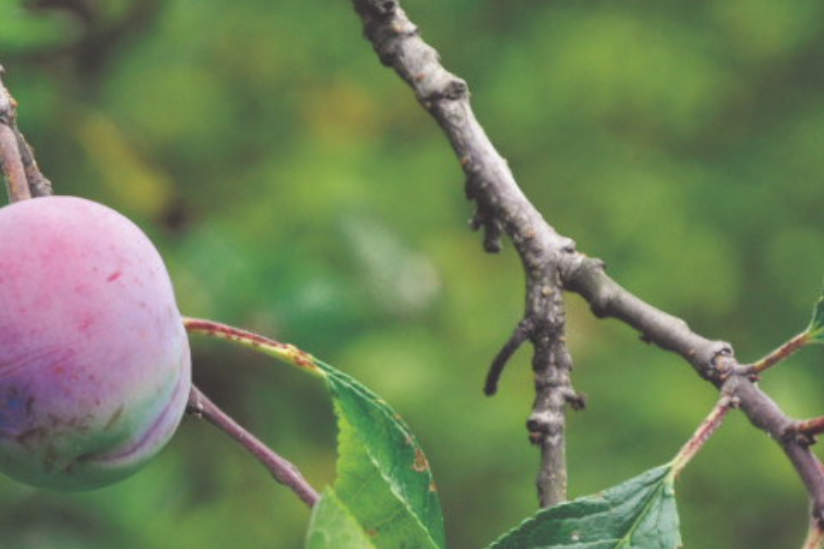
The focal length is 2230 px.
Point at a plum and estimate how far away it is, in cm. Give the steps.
Location: (57, 343)
Edge pixels: (16, 205), (100, 486)
Size in the image = √((100 - 16)² + (486 - 205)²) = 293 px
Actual size ≈ 4.1 cm
Distance = focal length · actual size / size in the image = 2230 · 4.1 / 293 = 31.2 cm
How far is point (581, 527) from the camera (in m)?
0.318
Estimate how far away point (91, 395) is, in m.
0.315
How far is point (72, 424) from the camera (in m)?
0.316
